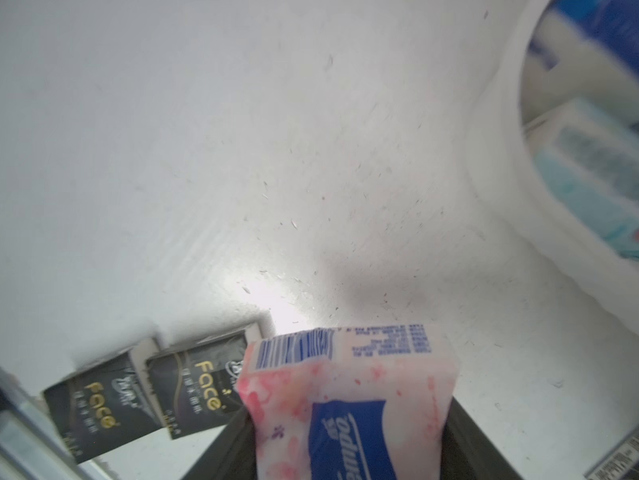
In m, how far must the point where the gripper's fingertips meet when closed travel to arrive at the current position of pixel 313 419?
0.027

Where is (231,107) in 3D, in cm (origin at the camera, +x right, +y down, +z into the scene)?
(-4.9, -6.9, 15.4)

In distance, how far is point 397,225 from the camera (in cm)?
14.9

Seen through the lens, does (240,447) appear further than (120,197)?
No

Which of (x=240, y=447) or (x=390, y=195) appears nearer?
(x=240, y=447)

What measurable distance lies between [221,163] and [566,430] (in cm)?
24.7

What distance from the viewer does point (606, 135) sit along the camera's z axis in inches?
3.51

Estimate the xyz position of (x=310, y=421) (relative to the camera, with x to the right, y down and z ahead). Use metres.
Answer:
(-0.002, 0.045, 0.069)

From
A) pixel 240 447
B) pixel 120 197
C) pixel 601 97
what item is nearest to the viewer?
pixel 240 447

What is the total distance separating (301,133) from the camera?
0.495 ft

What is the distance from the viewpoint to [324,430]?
0.069 metres

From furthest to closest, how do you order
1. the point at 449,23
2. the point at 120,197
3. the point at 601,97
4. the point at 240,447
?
the point at 120,197
the point at 449,23
the point at 601,97
the point at 240,447

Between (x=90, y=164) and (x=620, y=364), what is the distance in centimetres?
32.3

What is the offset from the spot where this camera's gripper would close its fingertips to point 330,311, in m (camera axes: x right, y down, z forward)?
(-0.001, -0.014, 0.063)

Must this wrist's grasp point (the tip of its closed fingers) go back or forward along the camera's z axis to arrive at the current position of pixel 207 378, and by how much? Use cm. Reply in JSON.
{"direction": "forward", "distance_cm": 5.2}

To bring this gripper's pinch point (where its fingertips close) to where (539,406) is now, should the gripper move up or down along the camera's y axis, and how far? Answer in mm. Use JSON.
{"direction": "down", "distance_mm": 37}

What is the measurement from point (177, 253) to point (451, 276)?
6.30 inches

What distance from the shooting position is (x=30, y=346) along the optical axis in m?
0.174

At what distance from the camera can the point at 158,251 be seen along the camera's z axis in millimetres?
163

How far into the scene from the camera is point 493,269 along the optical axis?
14.6cm

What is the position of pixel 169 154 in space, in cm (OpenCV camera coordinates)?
(-8.7, -4.6, 15.9)

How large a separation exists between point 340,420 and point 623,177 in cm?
11.9

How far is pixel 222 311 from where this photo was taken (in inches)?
6.40

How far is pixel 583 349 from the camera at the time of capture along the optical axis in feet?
0.476

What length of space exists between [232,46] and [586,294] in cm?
23.1

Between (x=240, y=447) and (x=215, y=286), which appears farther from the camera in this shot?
(x=215, y=286)
